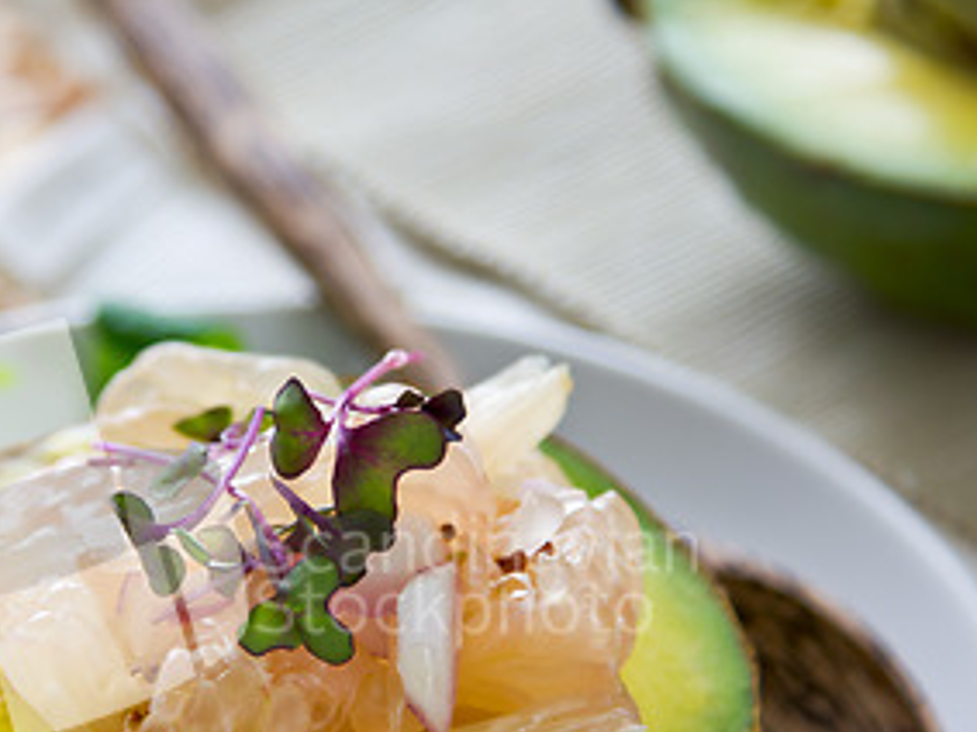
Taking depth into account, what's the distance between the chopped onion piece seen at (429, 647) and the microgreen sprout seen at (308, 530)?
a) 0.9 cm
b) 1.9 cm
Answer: b) 1.9 cm
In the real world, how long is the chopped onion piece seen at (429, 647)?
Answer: 1.7 cm
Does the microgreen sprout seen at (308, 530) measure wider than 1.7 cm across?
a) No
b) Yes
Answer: b) Yes
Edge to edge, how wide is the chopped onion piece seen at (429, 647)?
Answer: 0.6 cm
